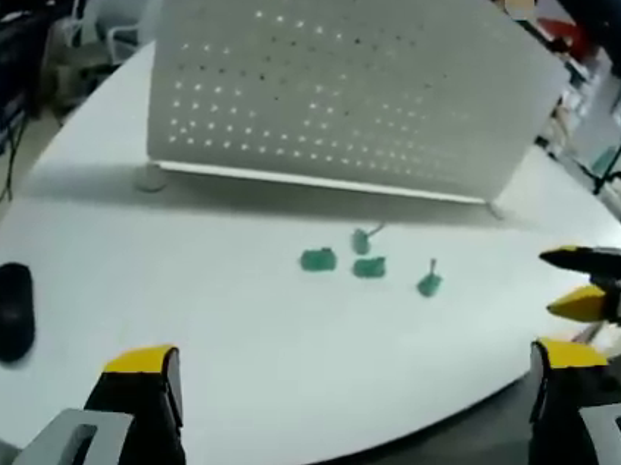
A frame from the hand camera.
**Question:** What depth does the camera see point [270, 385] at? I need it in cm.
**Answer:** It's about 25 cm away.

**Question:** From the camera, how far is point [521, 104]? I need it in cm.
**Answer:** It's about 46 cm away.

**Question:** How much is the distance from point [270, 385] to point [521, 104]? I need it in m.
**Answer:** roughly 0.61 m

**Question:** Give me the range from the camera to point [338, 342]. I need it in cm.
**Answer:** 30 cm from the camera.

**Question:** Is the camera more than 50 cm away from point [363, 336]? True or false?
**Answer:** False

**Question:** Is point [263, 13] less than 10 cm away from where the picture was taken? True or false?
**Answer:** False

